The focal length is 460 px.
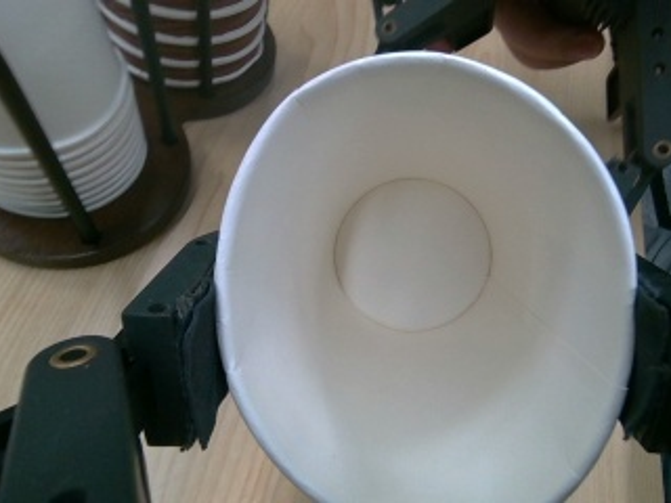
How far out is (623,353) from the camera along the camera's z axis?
7.1 centimetres

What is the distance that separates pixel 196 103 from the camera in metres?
0.25

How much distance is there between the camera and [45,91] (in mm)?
155

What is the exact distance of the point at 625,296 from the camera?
0.07 metres

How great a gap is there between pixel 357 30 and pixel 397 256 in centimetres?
25.7

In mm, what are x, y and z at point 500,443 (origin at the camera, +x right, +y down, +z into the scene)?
(30, 35, 82)

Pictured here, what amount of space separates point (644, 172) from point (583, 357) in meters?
0.09

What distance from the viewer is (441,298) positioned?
12.3cm

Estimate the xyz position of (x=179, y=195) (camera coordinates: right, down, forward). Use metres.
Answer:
(-0.076, -0.027, 0.227)

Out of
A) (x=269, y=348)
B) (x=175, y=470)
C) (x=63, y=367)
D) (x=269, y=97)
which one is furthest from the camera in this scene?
(x=269, y=97)

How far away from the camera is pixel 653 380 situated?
0.216 feet

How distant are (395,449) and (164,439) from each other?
4.1 cm

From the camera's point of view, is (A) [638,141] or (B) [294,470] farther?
(A) [638,141]

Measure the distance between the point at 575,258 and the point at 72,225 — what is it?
20.4 cm

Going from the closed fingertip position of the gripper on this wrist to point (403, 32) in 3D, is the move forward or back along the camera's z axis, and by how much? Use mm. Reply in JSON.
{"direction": "forward", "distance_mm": 38}

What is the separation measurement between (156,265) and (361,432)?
0.16 metres

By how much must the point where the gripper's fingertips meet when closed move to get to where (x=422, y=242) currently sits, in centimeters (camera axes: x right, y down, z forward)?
(1.0, -1.0, 0.9)

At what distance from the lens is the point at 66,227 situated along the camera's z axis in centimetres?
20.5

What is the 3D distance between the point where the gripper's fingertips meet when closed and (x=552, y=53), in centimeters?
11.4

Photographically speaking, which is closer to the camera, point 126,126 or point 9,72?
point 9,72

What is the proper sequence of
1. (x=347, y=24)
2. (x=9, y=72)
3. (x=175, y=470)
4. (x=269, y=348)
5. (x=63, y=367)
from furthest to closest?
(x=347, y=24) > (x=175, y=470) > (x=9, y=72) > (x=269, y=348) > (x=63, y=367)

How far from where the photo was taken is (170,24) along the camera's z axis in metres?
0.22

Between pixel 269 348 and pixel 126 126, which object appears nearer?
pixel 269 348

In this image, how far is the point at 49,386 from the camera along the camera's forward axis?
0.06 m

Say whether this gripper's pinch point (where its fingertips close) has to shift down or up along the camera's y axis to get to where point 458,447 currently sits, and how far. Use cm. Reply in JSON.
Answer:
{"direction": "down", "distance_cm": 2.9}

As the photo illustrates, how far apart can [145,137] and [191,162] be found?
0.03 meters

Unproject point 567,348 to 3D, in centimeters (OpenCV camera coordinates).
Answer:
(4.2, 1.8, 8.1)
